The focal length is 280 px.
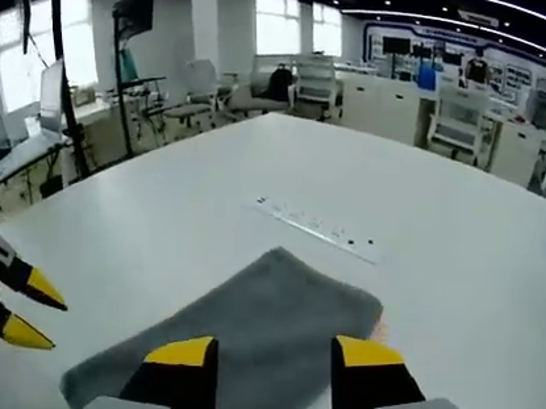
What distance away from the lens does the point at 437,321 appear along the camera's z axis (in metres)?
0.29

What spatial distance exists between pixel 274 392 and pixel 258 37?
600.4cm

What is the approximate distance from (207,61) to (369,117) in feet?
7.11

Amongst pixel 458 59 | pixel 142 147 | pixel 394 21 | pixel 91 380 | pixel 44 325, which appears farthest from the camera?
pixel 394 21

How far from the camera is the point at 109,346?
0.26 meters

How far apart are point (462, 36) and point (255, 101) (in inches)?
236.08

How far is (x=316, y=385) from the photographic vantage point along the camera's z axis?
0.24 m

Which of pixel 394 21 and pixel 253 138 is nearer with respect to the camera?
pixel 253 138

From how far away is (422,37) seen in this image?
5385mm

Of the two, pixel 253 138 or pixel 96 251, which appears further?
pixel 253 138

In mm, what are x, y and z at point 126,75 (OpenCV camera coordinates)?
(-992, -900, 1576)

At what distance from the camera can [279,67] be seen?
8.685 ft

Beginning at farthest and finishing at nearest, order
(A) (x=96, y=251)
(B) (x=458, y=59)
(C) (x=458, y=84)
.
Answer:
(B) (x=458, y=59), (C) (x=458, y=84), (A) (x=96, y=251)

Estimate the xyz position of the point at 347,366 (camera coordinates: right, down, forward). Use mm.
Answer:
(25, 52, 77)

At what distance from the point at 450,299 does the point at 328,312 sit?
0.605 feet

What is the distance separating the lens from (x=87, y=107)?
2139 mm

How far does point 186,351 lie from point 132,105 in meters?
2.38

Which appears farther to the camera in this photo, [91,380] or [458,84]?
[458,84]

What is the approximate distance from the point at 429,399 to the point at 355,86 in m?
2.76

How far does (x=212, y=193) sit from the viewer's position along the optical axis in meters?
0.58

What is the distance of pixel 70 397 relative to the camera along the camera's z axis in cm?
19.0

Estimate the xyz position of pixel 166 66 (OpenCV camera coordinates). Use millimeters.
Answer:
(-1901, -2524, 4335)

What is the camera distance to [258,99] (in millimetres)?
2820
